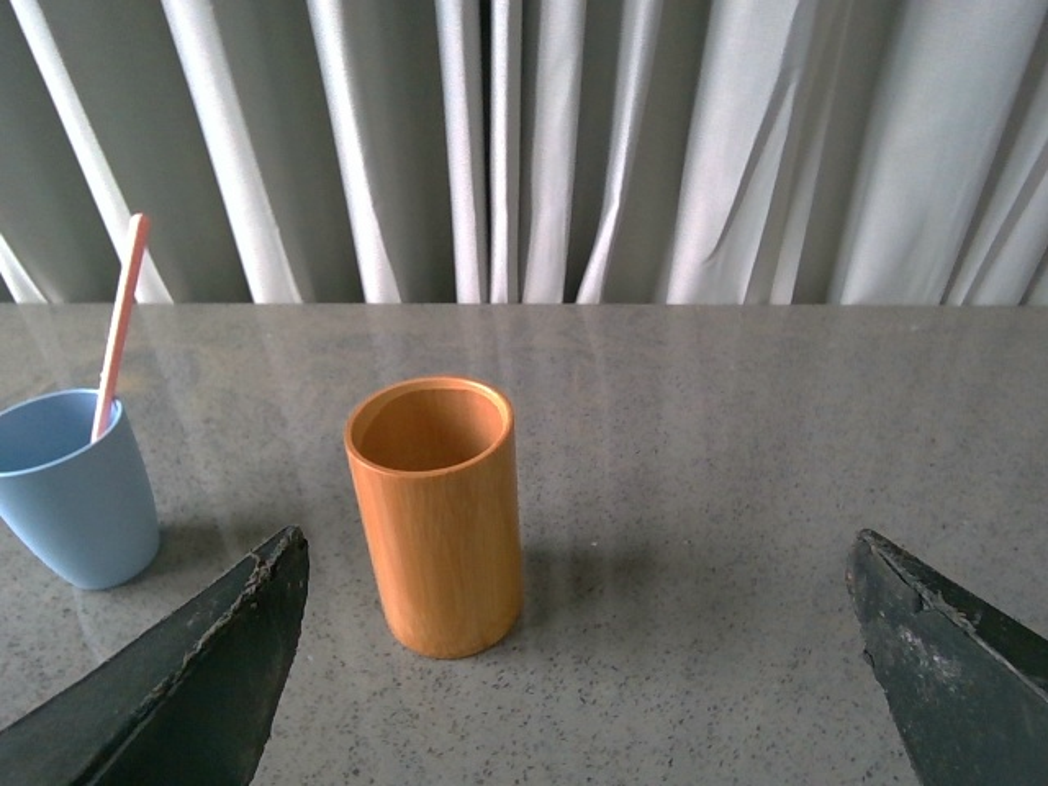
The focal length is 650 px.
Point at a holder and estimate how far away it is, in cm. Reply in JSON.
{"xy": [436, 511], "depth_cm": 28.9}
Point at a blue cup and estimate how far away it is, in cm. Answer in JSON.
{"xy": [81, 487], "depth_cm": 34.3}
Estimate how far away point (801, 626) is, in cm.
36.2
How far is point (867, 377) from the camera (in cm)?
57.2
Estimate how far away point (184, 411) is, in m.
0.549
